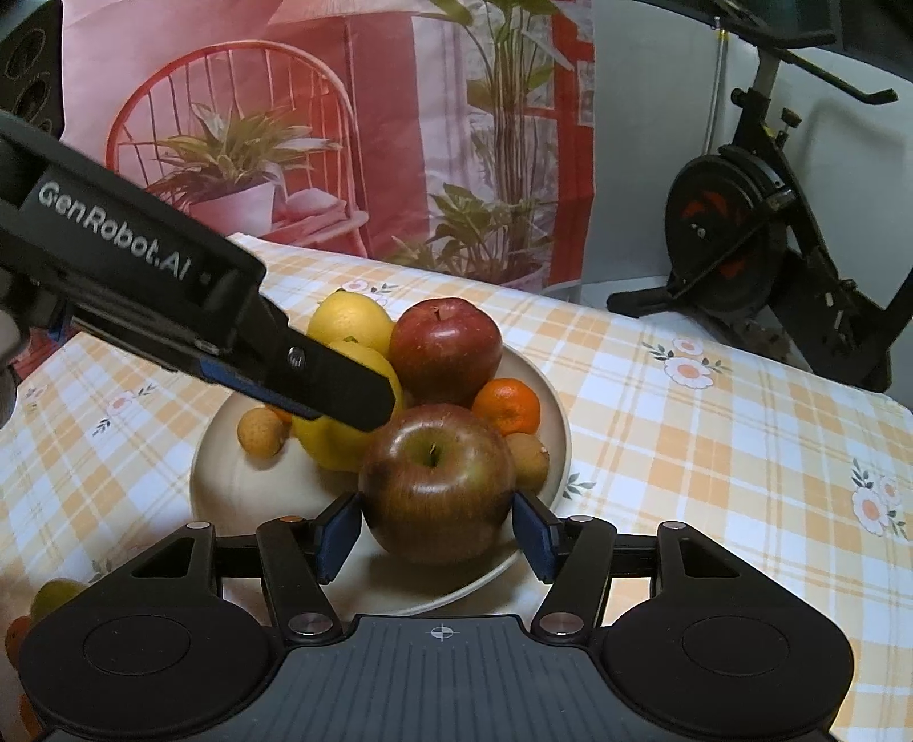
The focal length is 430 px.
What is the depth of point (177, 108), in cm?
42.4
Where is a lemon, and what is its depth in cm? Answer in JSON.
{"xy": [343, 315], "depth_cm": 23.5}
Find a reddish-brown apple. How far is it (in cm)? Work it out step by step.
Location: (445, 343)
Edges: (389, 349), (501, 353)
Apparent size = √((501 − 389)² + (353 − 349)²) = 112 px
Actual size ≈ 5.9 cm
Depth = focal length × actual size ÷ apparent size = 430 × 5.9 ÷ 112 = 22.7 cm
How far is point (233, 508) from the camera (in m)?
0.198
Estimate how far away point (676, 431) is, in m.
0.224
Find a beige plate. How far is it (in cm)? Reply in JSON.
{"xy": [235, 493], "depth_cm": 20.8}
